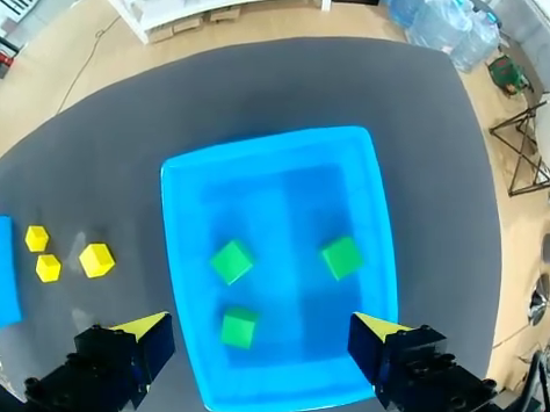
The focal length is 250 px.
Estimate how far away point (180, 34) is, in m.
1.025
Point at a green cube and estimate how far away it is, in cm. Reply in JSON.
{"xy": [232, 262], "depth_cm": 21.3}
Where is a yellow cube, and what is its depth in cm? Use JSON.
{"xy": [95, 259], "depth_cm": 23.3}
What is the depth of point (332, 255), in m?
0.202
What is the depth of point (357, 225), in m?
0.221
